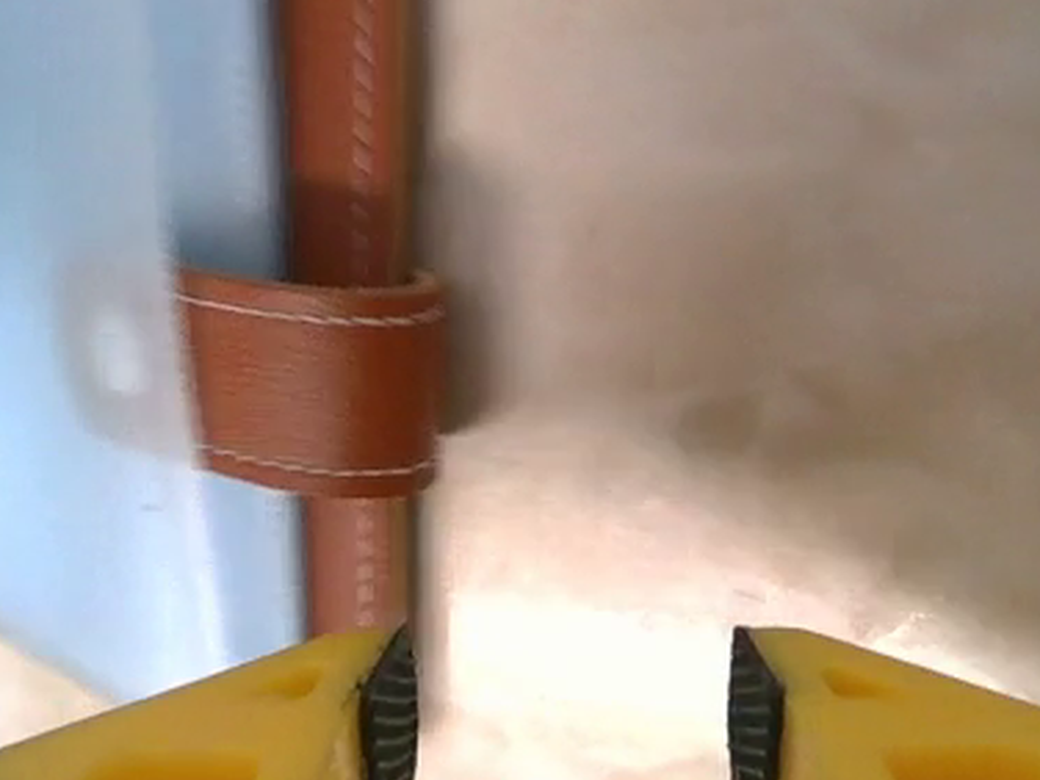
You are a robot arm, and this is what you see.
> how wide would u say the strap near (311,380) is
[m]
0.025
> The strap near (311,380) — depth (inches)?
4.3
